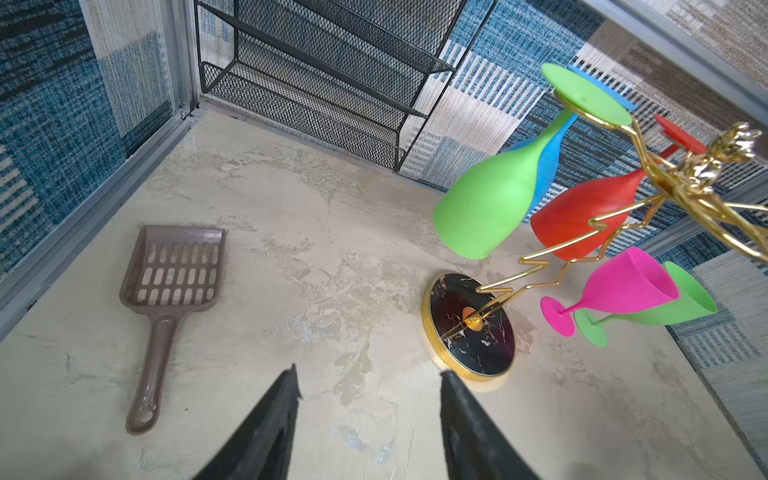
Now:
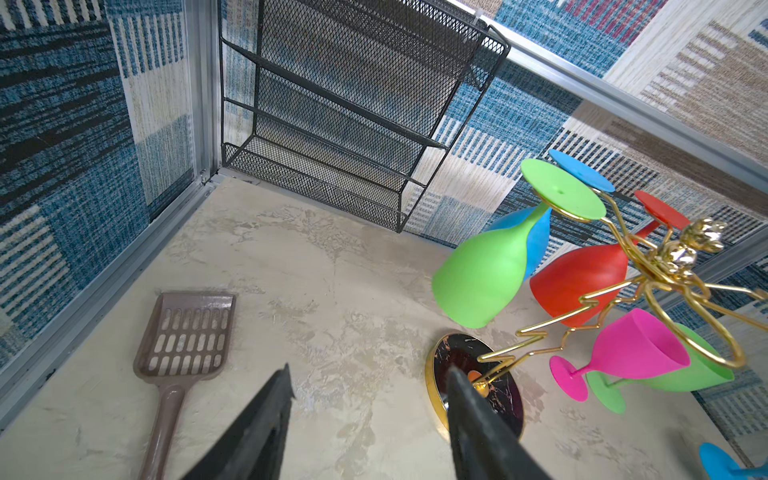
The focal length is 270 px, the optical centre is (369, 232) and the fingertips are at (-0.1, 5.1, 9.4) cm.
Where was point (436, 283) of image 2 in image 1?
[436, 215]
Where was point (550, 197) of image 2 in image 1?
[574, 101]
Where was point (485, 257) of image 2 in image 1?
[493, 181]
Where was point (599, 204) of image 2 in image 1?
[624, 112]
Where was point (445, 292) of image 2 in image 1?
[447, 222]
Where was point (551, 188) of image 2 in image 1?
[574, 95]
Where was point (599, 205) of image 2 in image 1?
[625, 114]
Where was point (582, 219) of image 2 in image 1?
[607, 125]
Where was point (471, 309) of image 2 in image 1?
[472, 238]
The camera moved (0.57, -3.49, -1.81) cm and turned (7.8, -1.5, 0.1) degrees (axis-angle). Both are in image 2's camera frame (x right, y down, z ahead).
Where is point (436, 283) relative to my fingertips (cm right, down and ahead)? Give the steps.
Same point in image 1: (436, 215)
Lens distortion: small, but non-square pixels can throw off triangulation
Depth by eye ≈ 32.4 cm
Right of the camera ≈ 8.2 cm
Down from the camera ≈ 5.8 cm
Offset = (right, down, depth) - fingertips = (8.2, 5.8, 32.4) - (-0.1, 5.1, 9.4) = (8.3, 0.7, 23.0) cm
Between the fingers? no
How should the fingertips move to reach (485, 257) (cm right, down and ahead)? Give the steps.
Same point in image 1: (493, 181)
Lens distortion: small, but non-square pixels can throw off triangulation
Depth by eye ≈ 27.4 cm
Right of the camera ≈ 11.9 cm
Down from the camera ≈ 2.4 cm
Offset = (right, down, depth) - fingertips = (11.9, 2.4, 27.4) - (-0.1, 5.1, 9.4) = (12.0, -2.7, 18.0) cm
Between the fingers? no
